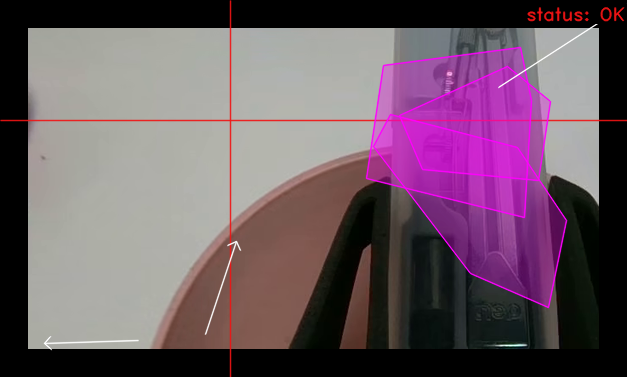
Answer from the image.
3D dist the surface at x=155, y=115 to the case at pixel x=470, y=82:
22.8 cm.
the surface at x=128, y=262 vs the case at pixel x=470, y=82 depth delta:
15.4 cm.
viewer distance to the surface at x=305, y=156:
28.4 cm.
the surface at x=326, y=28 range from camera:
32.5 cm.
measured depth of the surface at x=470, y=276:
10.5 cm.
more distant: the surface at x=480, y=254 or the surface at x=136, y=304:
The surface at x=136, y=304.
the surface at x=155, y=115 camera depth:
31.8 cm.
